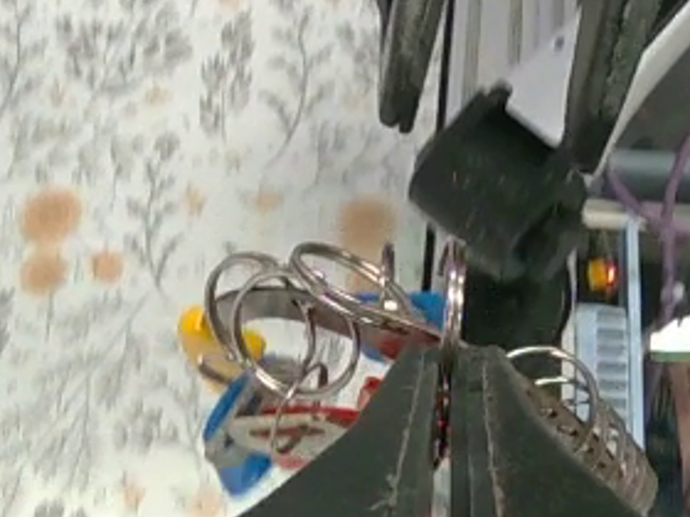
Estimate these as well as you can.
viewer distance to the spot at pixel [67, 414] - 57.9 centimeters.
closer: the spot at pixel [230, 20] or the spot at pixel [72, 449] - The spot at pixel [72, 449].
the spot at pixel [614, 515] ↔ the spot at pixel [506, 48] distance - 61.9 centimeters.
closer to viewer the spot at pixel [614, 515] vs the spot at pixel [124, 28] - The spot at pixel [614, 515].
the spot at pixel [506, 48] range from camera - 66.6 centimeters.
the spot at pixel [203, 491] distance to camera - 55.1 centimeters.
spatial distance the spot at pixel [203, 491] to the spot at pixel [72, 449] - 8.1 centimeters.
